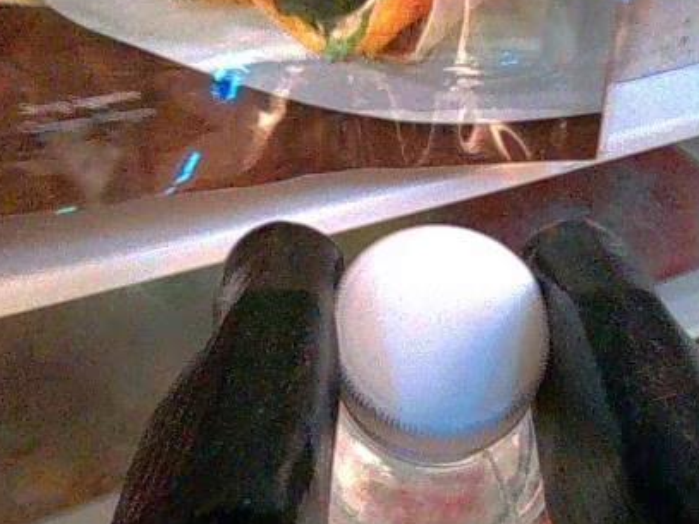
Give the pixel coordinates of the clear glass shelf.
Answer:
(339, 203)

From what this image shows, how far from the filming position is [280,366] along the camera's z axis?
2.70 inches

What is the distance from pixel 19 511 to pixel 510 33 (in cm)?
24.4

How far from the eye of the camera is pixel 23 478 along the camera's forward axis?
27.6 centimetres

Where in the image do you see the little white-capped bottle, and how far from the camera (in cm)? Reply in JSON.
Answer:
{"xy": [440, 382], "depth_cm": 7.8}

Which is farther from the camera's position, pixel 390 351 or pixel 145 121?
pixel 145 121

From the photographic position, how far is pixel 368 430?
83mm

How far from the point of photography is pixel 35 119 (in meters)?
0.114

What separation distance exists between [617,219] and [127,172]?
354 mm

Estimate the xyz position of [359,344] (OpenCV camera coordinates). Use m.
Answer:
(0.001, 0.009, 0.081)

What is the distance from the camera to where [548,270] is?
86 millimetres

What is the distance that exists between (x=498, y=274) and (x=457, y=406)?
0.017 meters

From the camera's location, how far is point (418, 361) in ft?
0.260

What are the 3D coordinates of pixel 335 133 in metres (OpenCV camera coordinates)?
(-0.002, -0.023, 0.124)

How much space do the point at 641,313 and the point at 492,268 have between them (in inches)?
0.75

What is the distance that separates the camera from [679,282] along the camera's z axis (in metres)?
0.371

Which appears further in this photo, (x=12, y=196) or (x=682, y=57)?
(x=682, y=57)

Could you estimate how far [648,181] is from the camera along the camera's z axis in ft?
1.432
